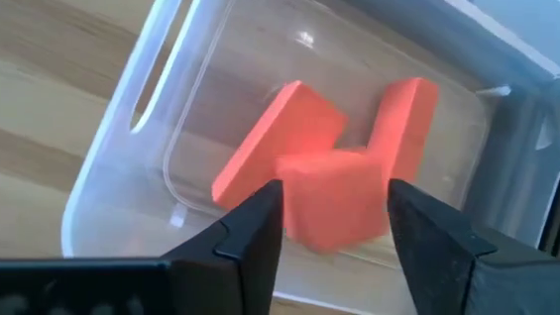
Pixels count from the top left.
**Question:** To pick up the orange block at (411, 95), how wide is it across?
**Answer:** Around 3 centimeters across.

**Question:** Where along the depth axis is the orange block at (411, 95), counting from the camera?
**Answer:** 16 centimeters from the camera.

